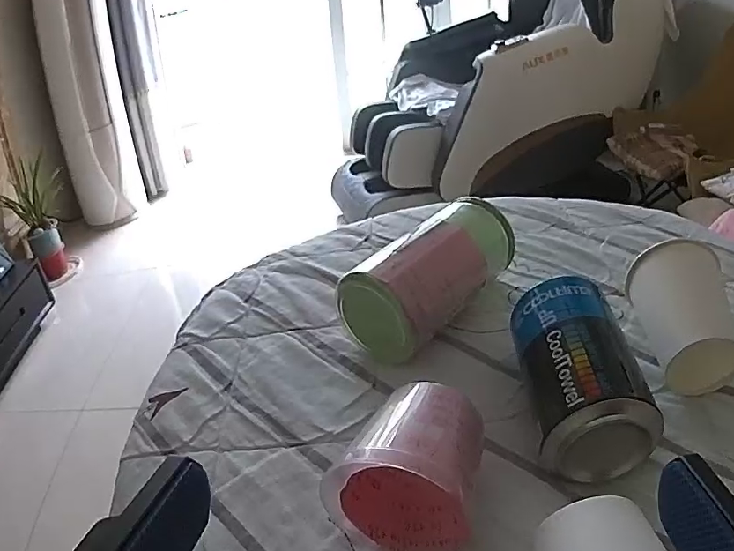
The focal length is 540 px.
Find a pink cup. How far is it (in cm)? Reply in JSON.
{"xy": [405, 476], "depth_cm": 21.0}
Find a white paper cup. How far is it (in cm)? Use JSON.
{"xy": [679, 301], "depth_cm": 31.5}
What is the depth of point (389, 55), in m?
2.671
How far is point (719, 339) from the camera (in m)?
0.286
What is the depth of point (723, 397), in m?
0.308
